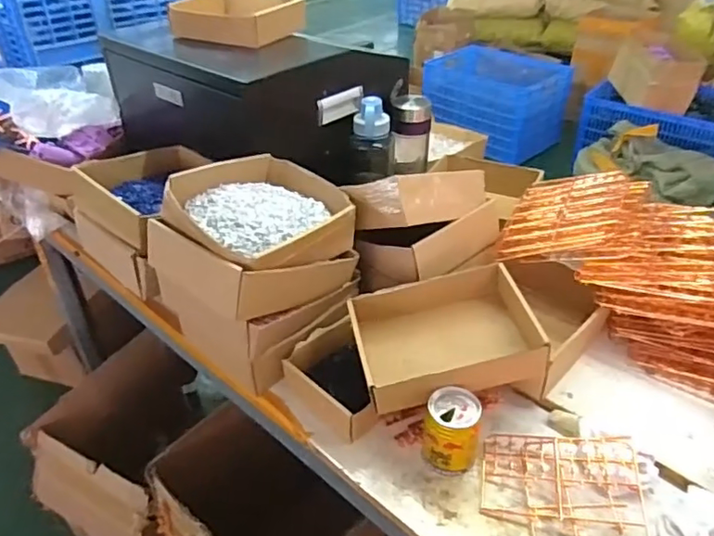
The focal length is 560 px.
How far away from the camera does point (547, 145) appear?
2.483 m

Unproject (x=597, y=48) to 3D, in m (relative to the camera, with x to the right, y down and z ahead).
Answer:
(1.019, -0.929, 2.356)

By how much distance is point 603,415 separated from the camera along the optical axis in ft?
2.246

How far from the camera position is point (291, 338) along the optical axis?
2.437ft

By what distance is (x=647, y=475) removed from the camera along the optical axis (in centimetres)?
61.1

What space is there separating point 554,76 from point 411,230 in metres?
1.913

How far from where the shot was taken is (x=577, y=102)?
2465 mm

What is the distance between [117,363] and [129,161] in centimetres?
49.7

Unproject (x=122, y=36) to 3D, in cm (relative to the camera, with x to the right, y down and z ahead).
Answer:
(-51.8, -51.2, 123.0)

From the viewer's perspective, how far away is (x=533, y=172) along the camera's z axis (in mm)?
1024

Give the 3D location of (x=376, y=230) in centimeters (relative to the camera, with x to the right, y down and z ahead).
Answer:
(2.7, -5.2, 76.4)

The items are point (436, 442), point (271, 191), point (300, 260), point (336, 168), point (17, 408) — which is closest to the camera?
point (436, 442)

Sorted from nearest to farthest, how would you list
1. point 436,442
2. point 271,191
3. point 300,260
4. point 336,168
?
point 436,442, point 300,260, point 271,191, point 336,168

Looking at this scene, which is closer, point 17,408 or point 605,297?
point 605,297

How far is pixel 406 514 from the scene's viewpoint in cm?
61.2

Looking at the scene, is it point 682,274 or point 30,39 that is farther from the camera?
point 30,39

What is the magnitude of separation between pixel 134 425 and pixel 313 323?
2.241ft

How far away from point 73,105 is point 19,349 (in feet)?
2.734

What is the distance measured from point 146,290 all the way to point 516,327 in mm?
520

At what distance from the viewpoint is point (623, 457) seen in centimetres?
62.2

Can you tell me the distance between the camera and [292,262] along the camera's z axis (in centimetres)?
68.9

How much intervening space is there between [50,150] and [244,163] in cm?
41.9

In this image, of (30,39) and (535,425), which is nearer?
(535,425)
